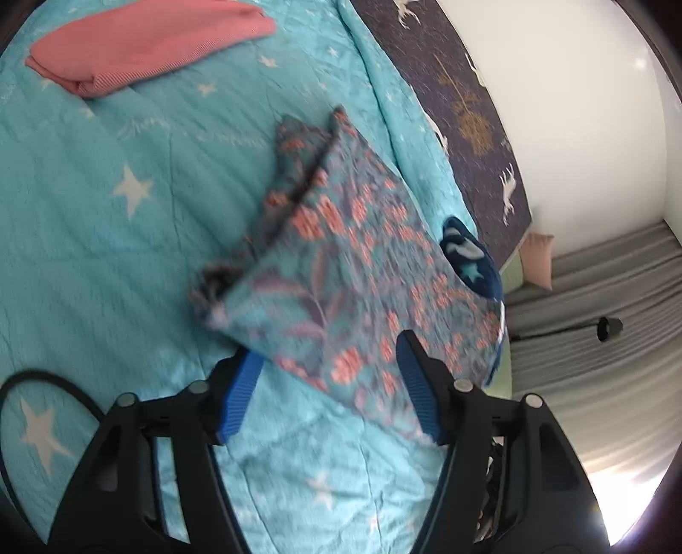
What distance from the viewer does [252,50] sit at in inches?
8.38

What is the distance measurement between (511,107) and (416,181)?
32.46 inches

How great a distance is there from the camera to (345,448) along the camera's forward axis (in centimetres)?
13.0

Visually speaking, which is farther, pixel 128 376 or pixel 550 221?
pixel 550 221

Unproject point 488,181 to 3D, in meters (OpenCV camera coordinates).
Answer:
(0.661, -0.363, 0.898)

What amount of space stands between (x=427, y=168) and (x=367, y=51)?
36.0cm

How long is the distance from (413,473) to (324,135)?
0.981ft

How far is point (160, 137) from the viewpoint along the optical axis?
0.109 metres

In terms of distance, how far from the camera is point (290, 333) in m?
0.098

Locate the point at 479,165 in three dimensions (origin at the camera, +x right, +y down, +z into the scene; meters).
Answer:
(0.597, -0.409, 0.855)

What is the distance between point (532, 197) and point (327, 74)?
4.554 feet

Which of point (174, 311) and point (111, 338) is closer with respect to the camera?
point (111, 338)

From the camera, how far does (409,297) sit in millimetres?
252

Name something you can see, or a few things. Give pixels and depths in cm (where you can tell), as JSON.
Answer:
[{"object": "turquoise star quilt", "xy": [107, 239], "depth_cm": 7.9}, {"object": "folded pink garment", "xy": [145, 43]}, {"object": "black cable", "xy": [54, 379]}, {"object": "floral teal-and-coral garment", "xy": [354, 277]}]

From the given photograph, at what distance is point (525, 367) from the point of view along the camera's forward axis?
1.064 metres

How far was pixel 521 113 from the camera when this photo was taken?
80.7 centimetres

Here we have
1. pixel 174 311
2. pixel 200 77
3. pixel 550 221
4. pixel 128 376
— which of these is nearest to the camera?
pixel 128 376

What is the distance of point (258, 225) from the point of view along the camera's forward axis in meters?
0.125
